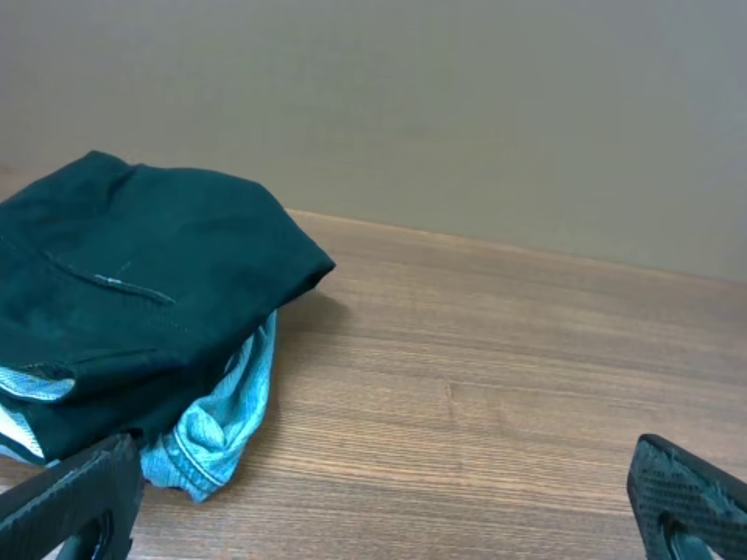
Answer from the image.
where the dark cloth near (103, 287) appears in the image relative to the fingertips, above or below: Above.
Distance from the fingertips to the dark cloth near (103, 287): 29.4 cm.
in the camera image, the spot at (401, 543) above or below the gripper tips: Below.
